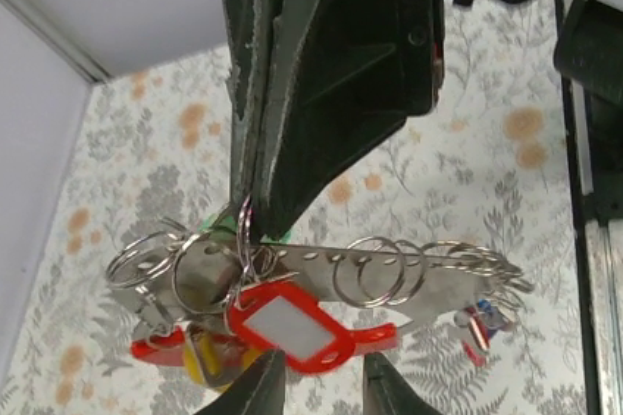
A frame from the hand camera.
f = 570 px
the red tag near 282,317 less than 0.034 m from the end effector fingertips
yes
